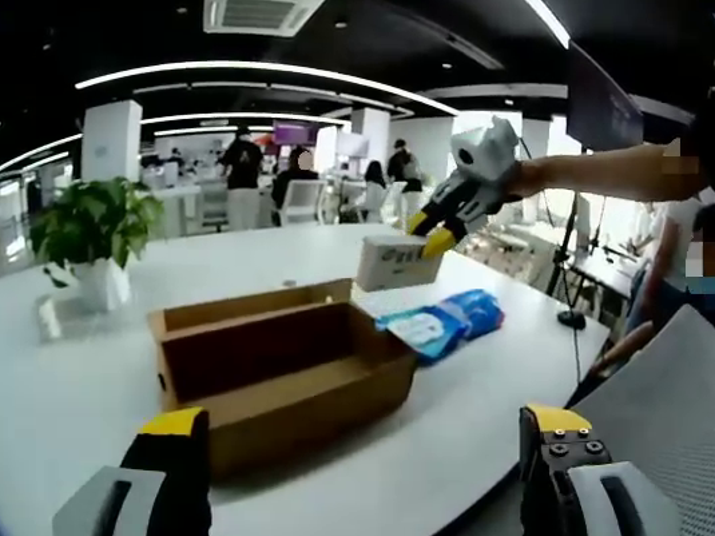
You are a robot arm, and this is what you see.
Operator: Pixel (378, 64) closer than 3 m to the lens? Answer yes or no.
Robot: no
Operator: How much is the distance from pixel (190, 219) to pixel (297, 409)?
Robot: Roughly 3.56 m.
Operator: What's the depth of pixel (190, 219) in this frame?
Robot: 3.06 m from the camera.
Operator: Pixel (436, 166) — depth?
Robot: Somewhere near 5.84 m.
